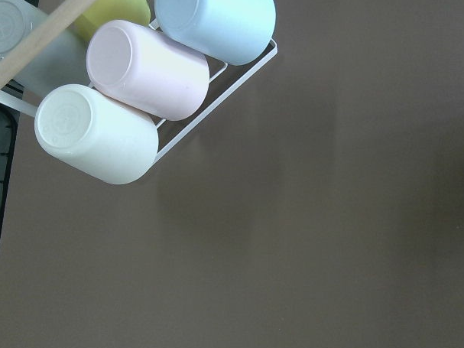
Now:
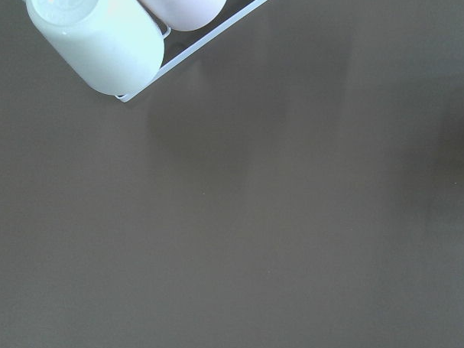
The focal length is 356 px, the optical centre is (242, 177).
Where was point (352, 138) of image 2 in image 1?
[346, 191]
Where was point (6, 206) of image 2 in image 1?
[42, 281]
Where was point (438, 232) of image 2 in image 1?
[445, 278]
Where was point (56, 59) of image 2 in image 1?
hidden
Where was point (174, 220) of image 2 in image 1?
[187, 284]
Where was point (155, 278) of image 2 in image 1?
[174, 340]
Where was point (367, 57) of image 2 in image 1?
[353, 114]
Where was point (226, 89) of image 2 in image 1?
[224, 157]
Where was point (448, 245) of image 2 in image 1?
[458, 291]
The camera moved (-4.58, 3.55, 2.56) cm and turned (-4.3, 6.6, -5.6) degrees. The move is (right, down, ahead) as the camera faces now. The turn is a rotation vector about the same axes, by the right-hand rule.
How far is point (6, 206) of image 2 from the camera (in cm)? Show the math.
In image 1: (42, 281)
Lens distortion: small
With the camera's turn undone = (42, 281) rotated by (4.3, -6.6, 5.6) degrees = (-20, 236)
Shift in y = 236 − 206 = 30 px
Pixels from centre = 236 − 177 = 59 px
Depth = (focal length × move down − pixels from centre × move ahead) / shift = (356 × 3.55 − 59 × 2.56) / 30 = (1263.8 − 151.04) / 30 = 1112.76 / 30 = 37.1 cm
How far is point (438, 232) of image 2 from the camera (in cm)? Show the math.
In image 1: (445, 278)
Lens distortion: small
With the camera's turn undone = (445, 278) rotated by (4.3, -6.6, 5.6) degrees = (382, 261)
Shift in x = 382 − 438 = -56 px
Pixels from centre = 382 − 242 = 140 px
Depth = (focal length × move right − pixels from centre × move ahead) / shift = (356 × (-4.58) − 140 × 2.56) / (-56) = (-1630.48 − 358.4) / (-56) = -1988.88 / (-56) = 35.5 cm
